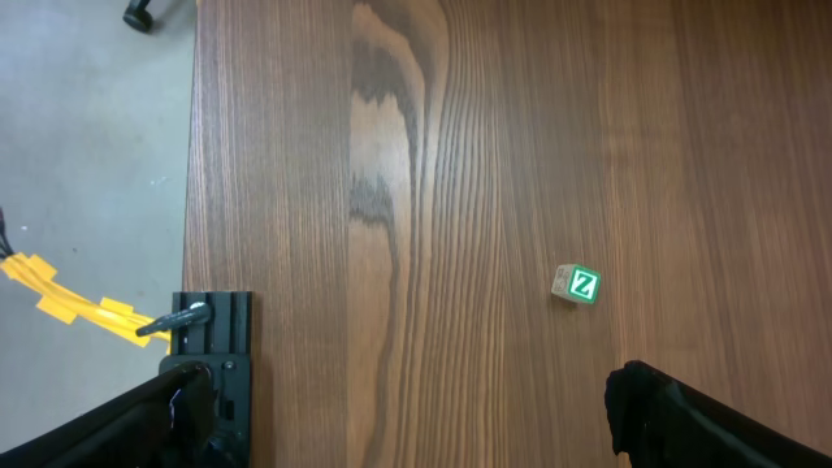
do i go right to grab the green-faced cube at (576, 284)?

Yep.

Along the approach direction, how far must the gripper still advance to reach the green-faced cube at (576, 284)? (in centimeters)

26.7 cm.

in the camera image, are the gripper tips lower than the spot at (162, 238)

Yep.

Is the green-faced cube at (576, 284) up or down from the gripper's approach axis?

Down.

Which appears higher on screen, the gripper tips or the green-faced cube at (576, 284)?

The green-faced cube at (576, 284).

